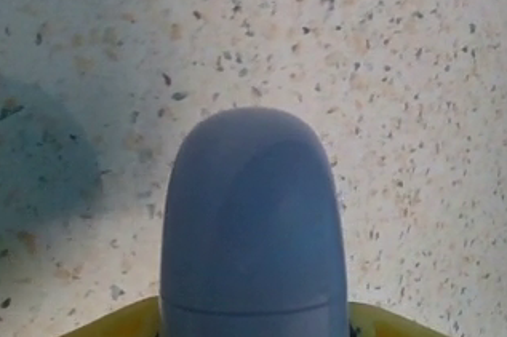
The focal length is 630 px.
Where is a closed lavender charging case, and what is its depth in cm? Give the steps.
Location: (255, 272)
Endpoints: (162, 303), (346, 297)
Apparent size = √((346 - 162)² + (303 - 297)²) = 184 px
True size ≈ 2.1 cm
Distance = focal length × true size / apparent size = 630 × 2.1 / 184 = 7.2 cm
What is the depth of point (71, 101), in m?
0.106
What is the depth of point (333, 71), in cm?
15.9
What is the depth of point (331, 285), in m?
0.070
